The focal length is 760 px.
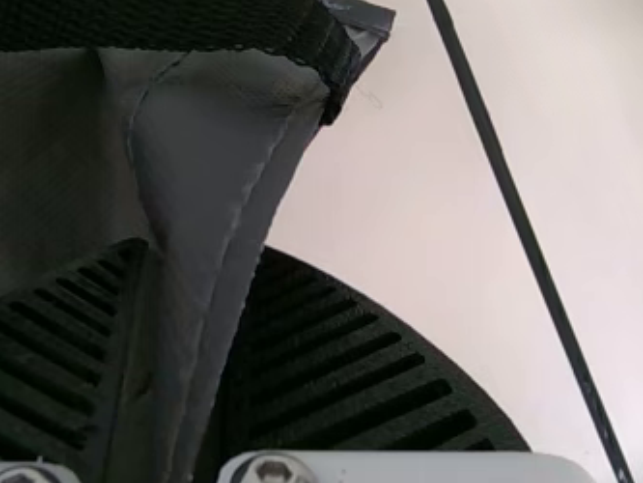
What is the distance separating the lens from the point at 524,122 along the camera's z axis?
0.597 meters

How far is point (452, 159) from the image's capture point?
539 mm

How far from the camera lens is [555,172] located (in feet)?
1.992

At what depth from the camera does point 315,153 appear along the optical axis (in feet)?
1.526

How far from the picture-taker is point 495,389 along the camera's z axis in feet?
1.707

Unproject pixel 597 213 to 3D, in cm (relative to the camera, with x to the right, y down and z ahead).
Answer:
(21.9, -2.3, 62.9)

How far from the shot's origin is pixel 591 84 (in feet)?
2.180

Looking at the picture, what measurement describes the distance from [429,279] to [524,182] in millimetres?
133

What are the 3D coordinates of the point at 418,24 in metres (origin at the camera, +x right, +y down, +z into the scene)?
(0.069, -0.157, 0.546)

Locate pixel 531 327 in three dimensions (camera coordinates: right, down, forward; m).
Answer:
(0.146, 0.060, 0.553)

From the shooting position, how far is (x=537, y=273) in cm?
57.0

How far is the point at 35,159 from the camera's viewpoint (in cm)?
29.5

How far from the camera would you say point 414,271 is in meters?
0.496
